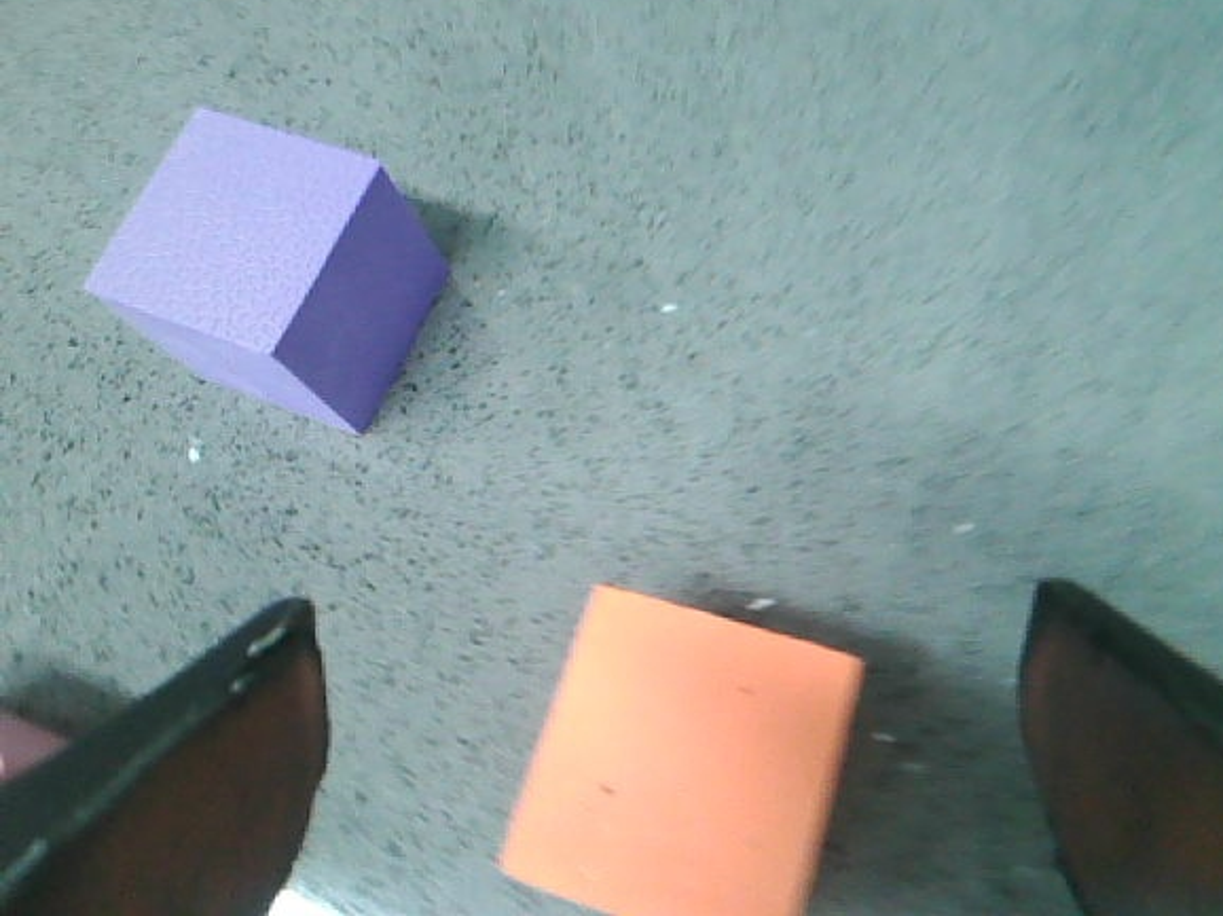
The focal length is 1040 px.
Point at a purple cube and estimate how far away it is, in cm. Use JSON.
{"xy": [276, 261], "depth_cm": 27.0}
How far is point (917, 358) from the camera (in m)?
0.31
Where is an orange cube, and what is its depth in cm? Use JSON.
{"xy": [680, 790], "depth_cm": 21.1}
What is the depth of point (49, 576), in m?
0.31
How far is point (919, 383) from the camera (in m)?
0.30
